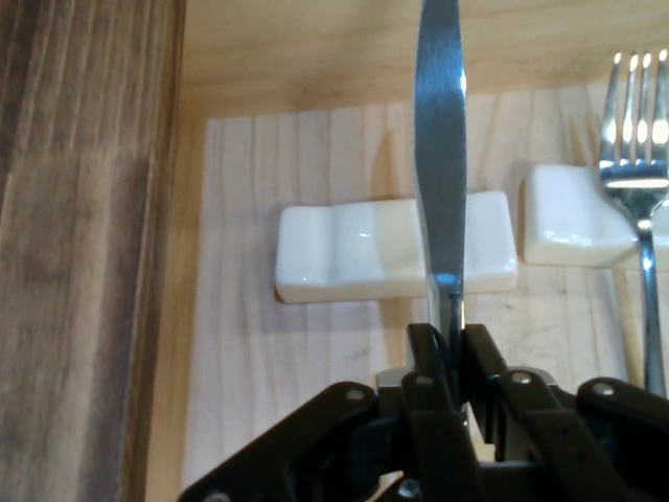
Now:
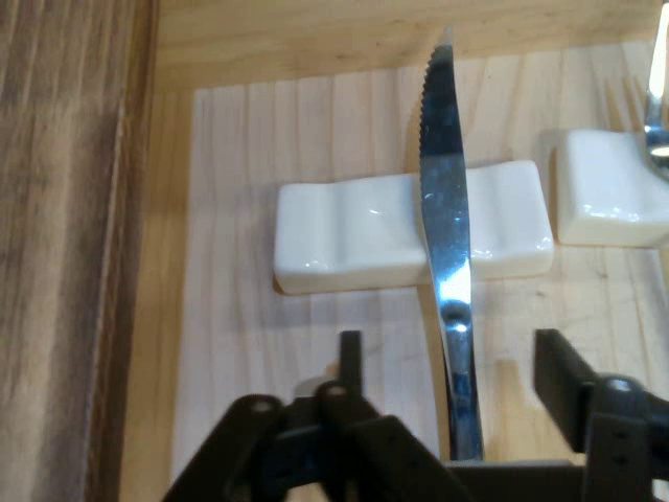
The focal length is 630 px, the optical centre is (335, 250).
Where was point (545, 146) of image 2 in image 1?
[516, 177]
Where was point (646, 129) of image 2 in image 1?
[601, 163]
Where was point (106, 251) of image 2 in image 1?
[138, 273]
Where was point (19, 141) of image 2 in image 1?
[66, 180]
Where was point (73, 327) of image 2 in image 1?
[113, 335]
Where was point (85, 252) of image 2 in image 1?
[122, 274]
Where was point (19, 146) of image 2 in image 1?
[66, 185]
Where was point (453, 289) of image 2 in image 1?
moved
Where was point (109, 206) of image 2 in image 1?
[141, 236]
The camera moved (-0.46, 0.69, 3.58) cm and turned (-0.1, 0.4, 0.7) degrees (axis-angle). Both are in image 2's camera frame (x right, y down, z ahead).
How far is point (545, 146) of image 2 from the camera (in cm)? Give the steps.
In image 1: (516, 177)
Lens distortion: small
With the camera's turn undone = (516, 177) rotated by (0.1, -0.4, -0.7) degrees = (510, 174)
Parallax in x = 510 − 545 = -35 px
Pixels from centre = 510 − 335 = 175 px
Depth = (focal length × move right − pixels from centre × move ahead) / parallax = (630 × (-0.46) − 175 × 3.58) / (-35) = (-289.8 − 626.5) / (-35) = -916.3 / (-35) = 26.2 cm
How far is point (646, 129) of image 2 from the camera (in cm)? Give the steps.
In image 1: (601, 163)
Lens distortion: small
With the camera's turn undone = (601, 163) rotated by (0.1, -0.4, -0.7) degrees = (595, 159)
Parallax in x = 595 − 646 = -51 px
Pixels from centre = 595 − 335 = 260 px
Depth = (focal length × move right − pixels from centre × move ahead) / parallax = (630 × (-0.46) − 260 × 3.58) / (-51) = (-289.8 − 930.8) / (-51) = -1220.6 / (-51) = 23.9 cm
